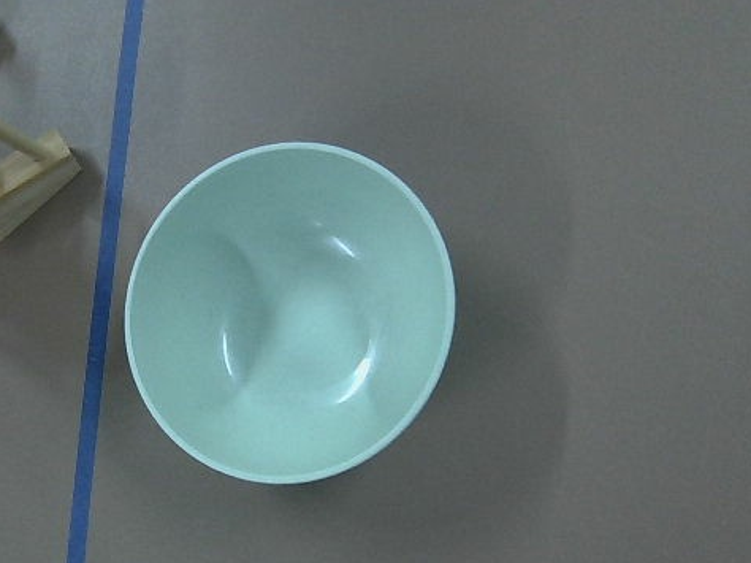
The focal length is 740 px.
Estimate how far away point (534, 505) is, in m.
0.308
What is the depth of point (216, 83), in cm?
37.0
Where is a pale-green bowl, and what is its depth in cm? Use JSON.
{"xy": [292, 305], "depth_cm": 34.3}
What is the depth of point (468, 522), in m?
0.315
